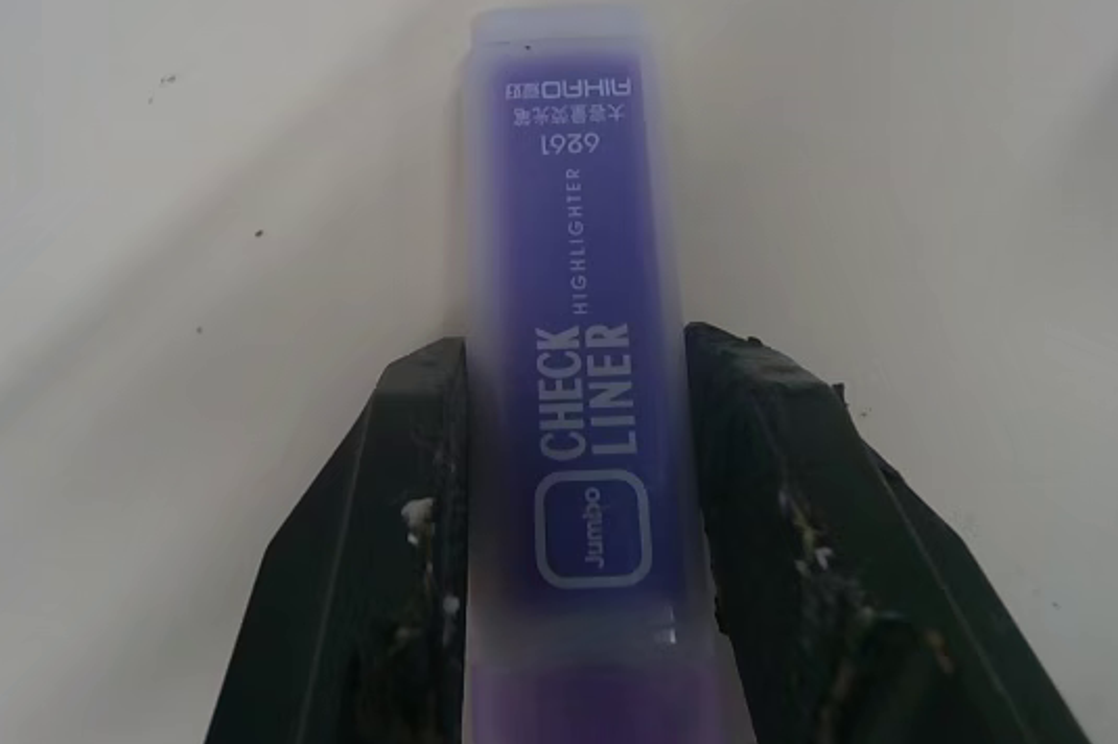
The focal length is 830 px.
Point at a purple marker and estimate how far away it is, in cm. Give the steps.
Position in the image: (590, 638)
Endpoints: (475, 405), (684, 396)
Span in the image = sqrt((684 - 475)^2 + (405 - 396)^2) = 209 px
Real span: about 2.2 cm
Depth = focal length * real span / span in the image = 830 * 2.2 / 209 = 8.7 cm
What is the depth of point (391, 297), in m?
0.112
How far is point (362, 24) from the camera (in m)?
0.126
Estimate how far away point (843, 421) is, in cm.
7.1
